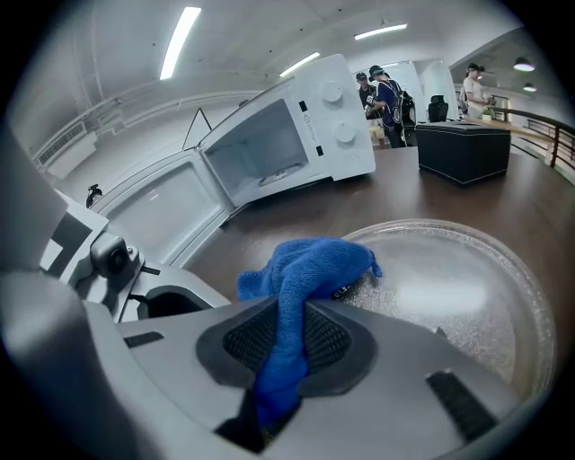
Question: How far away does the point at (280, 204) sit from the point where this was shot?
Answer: 355 mm.

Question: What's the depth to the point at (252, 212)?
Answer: 403 mm.

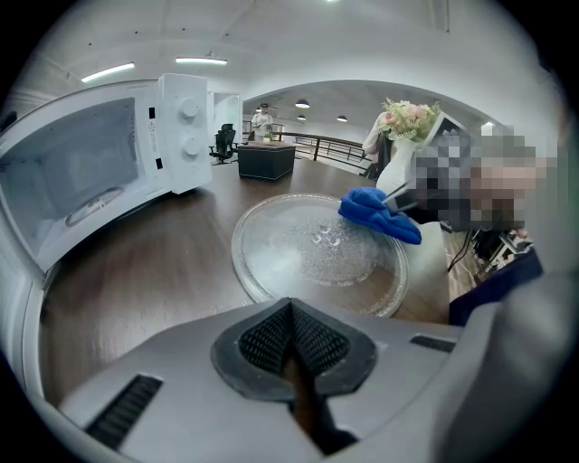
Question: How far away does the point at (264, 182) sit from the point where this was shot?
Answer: 380 mm.

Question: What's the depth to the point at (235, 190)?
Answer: 315 mm.

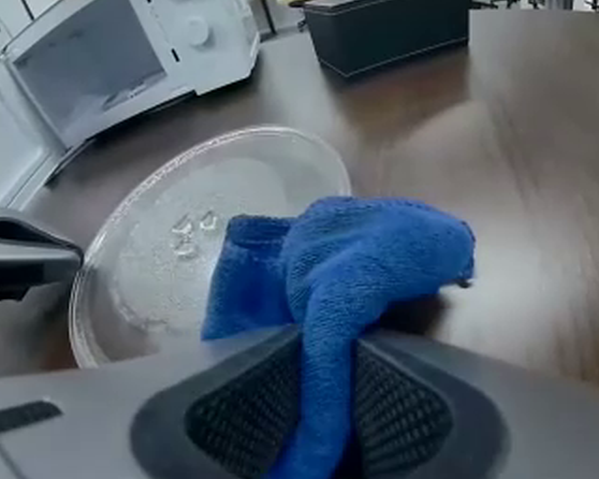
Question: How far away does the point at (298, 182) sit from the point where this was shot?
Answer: 210 mm.

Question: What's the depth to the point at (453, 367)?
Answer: 72 mm.

